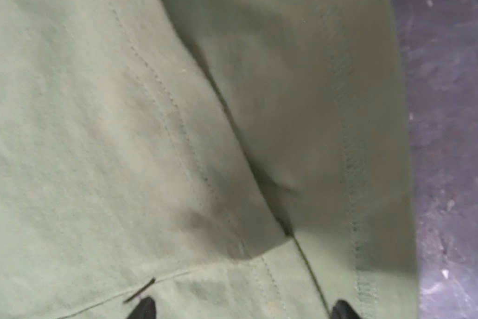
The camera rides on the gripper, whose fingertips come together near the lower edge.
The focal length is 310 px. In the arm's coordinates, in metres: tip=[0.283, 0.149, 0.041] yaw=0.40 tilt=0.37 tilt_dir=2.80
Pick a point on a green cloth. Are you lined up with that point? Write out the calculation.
Green cloth: at (111, 75)
Spot straight below the gripper: (265, 256)
Error right in the image ≈ -0.047 m
Error up in the image ≈ 0.066 m
Image right, in the arm's axes = (cos(yaw), sin(yaw)) = (cos(0.40), sin(0.40)) = (0.921, 0.389)
Image up, in the arm's axes = (-sin(yaw), cos(yaw)) = (-0.389, 0.921)
Move = error right * image right + error up * image up = -0.047 * (0.921, 0.389) + 0.066 * (-0.389, 0.921) = (-0.069, 0.043) m
New position = tip + move = (0.283, 0.149) + (-0.069, 0.043) = (0.214, 0.192) m
Length of the move = sqrt((-0.069)^2 + 0.043^2) = 0.081 m
Lined up (within 0.02 m)? 0.081 >= 0.02, so no
